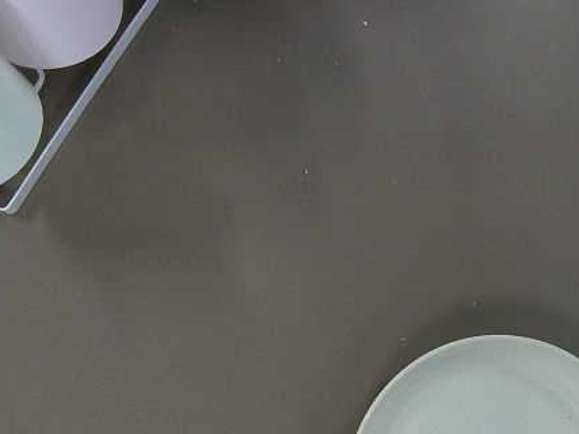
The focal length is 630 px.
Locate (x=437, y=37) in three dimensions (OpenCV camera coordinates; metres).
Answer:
(0.102, -0.123, 0.440)

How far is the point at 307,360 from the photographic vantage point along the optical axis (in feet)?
1.323

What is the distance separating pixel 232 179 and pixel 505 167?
0.186 meters

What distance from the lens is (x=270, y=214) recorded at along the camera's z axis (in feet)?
1.355

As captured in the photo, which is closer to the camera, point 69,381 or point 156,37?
point 69,381

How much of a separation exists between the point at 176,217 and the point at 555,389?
273 mm

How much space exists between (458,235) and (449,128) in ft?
0.241

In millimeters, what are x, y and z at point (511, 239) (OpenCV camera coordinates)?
(152, 15, 426)

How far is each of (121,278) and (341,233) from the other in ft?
0.470

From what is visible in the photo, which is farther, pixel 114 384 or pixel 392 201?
pixel 392 201

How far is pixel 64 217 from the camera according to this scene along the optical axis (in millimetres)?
402

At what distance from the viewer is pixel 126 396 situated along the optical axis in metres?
0.389

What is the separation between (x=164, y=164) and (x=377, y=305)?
0.166 m

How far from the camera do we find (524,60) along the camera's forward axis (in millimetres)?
443

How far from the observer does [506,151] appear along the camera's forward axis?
0.433 metres

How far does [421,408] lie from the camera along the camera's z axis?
15.85 inches

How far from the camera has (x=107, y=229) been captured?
0.403m

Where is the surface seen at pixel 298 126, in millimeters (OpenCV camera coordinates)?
(6, -59, 423)

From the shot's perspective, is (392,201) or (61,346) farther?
(392,201)

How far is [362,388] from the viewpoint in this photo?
1.329 feet

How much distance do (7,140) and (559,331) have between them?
1.174 ft
